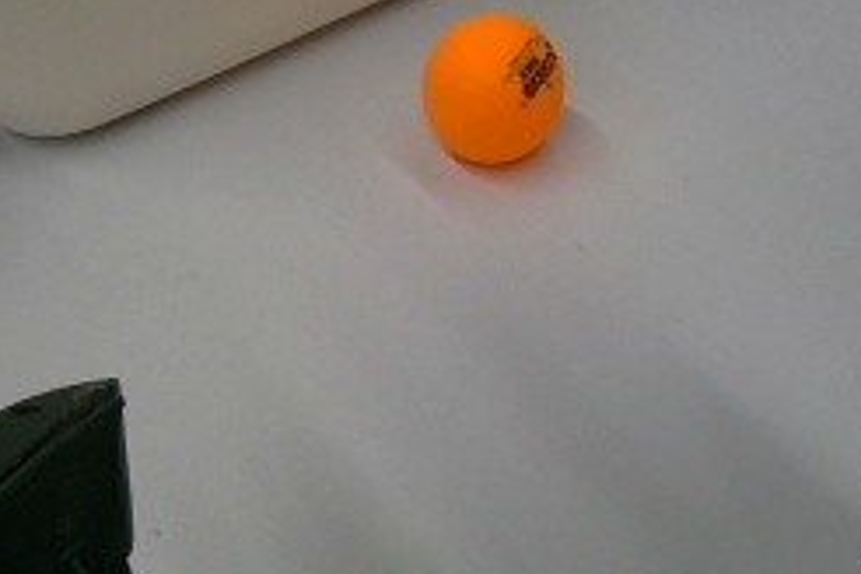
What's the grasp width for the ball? Approx. 3.8 cm.
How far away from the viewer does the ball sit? Approx. 19.9 cm.
